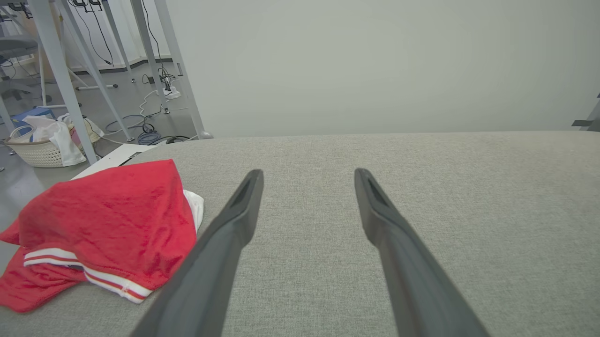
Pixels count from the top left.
the spot at pixel (205, 76) camera depth - 63.0 centimetres
the garment at (108, 224) vs the laundry basket at (42, 145) nearer camera - The garment
line length the laundry basket at (42, 145) to the spot at pixel (343, 319) - 139.8 centimetres
